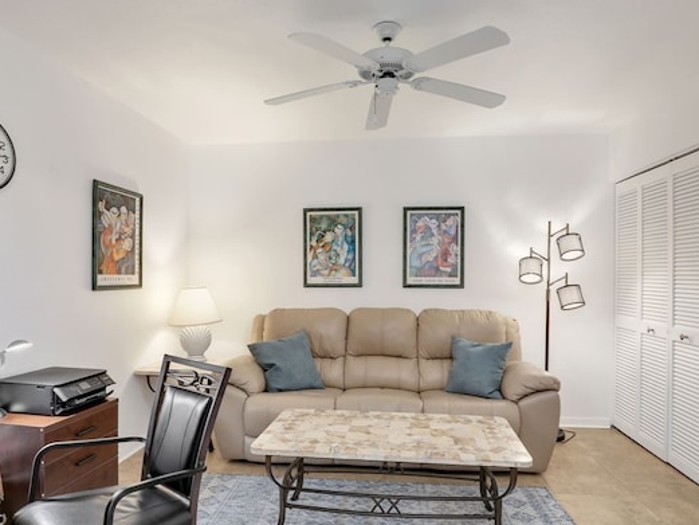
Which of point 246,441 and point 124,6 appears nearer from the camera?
point 124,6

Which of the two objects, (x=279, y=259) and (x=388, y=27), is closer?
(x=388, y=27)

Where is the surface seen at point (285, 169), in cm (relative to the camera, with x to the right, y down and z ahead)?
(-61, -87, 447)

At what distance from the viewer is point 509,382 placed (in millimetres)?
3312

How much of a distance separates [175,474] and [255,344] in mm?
2058

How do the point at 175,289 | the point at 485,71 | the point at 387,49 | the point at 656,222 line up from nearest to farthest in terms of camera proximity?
1. the point at 387,49
2. the point at 485,71
3. the point at 656,222
4. the point at 175,289

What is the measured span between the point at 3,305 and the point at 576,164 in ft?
14.2

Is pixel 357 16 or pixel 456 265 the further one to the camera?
pixel 456 265

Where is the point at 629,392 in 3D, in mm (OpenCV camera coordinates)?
(2303, 1071, 3846)

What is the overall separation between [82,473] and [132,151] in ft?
7.63

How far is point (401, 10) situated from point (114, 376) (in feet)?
9.50

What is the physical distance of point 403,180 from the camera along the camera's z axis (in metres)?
4.35

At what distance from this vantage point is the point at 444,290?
14.0 feet

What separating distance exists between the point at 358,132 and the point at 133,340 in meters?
2.50

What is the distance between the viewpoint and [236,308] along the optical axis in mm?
4462

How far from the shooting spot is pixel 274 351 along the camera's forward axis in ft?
11.7

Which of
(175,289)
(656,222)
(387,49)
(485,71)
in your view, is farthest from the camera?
(175,289)

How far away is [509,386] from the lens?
3286mm

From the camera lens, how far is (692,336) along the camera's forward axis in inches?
120

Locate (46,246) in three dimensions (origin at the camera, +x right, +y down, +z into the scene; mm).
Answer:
(-1698, -89, 2618)

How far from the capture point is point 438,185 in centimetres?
432

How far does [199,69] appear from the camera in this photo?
9.34 ft

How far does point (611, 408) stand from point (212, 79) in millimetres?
4163
